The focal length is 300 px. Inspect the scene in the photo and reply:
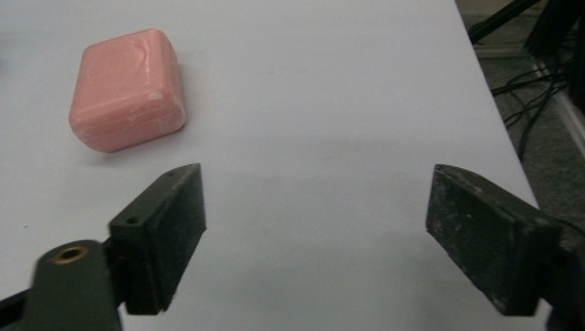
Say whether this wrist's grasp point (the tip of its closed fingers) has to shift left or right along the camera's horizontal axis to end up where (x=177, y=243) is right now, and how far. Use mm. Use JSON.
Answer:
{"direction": "left", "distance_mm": 38}

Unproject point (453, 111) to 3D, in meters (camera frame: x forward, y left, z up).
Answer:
(0.153, -0.082, 0.028)

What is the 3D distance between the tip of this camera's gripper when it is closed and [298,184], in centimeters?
2.7

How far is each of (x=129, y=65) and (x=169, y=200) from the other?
12.7 cm

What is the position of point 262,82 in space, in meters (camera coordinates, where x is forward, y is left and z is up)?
(0.185, 0.018, 0.051)

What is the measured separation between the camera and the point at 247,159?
0.15 metres

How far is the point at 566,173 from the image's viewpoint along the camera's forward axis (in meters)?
0.89

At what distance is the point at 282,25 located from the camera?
0.723 ft

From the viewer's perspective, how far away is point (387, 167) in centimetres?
13.8

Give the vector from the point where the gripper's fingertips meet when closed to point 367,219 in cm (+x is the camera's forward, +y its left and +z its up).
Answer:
(1.3, -2.3, -1.6)

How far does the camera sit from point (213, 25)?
0.773 feet

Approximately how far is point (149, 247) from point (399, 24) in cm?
20.5

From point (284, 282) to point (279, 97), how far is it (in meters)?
0.10

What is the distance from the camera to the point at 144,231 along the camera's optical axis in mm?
63

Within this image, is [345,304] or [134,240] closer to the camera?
[134,240]

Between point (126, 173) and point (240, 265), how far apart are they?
83mm

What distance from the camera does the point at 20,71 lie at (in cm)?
24.0

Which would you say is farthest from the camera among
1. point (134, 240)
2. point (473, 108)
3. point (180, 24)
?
point (180, 24)

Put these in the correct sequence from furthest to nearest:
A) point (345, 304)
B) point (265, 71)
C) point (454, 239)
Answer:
point (265, 71)
point (345, 304)
point (454, 239)

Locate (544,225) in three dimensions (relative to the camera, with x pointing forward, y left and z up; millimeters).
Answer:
(62, -52, -13)

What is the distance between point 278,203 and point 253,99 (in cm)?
7.2

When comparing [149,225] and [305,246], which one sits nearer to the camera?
[149,225]

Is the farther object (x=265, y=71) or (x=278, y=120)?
(x=265, y=71)

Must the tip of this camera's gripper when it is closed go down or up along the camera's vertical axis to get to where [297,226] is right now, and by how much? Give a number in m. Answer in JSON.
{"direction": "down", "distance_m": 0.020}

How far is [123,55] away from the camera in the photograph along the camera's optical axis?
0.564 feet

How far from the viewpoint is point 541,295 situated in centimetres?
6.6

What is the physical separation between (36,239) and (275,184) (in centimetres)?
11.5
